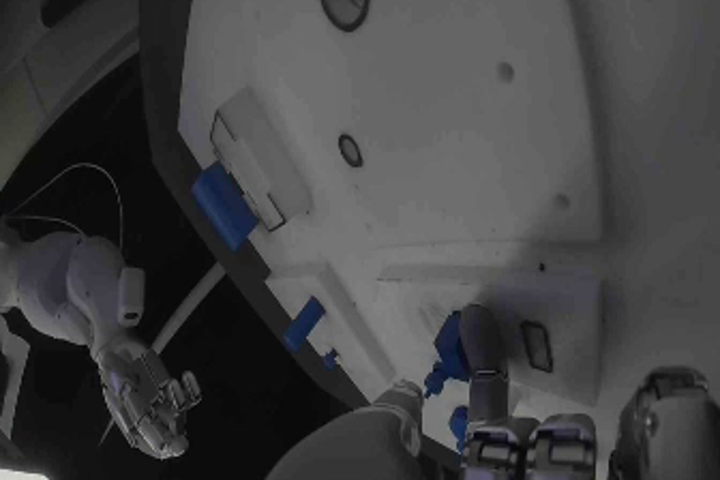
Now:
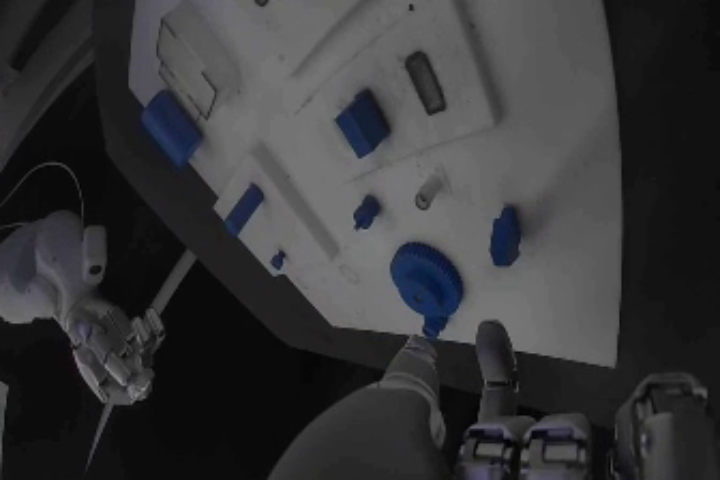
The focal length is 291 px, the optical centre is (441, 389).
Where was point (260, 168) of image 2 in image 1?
[325, 290]
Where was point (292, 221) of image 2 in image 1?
[353, 343]
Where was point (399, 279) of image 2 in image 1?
[457, 433]
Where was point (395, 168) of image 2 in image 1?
hidden
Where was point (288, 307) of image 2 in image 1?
[327, 370]
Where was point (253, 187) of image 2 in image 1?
[315, 301]
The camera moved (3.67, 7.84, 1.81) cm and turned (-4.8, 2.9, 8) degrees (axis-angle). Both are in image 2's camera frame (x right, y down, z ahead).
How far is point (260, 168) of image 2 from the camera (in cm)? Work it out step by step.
In image 1: (325, 290)
Lens distortion: too large to triangulate
Estimated depth ≈ 17.9 cm
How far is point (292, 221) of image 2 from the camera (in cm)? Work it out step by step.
In image 1: (353, 343)
Lens distortion: too large to triangulate
Estimated depth ≈ 22.2 cm
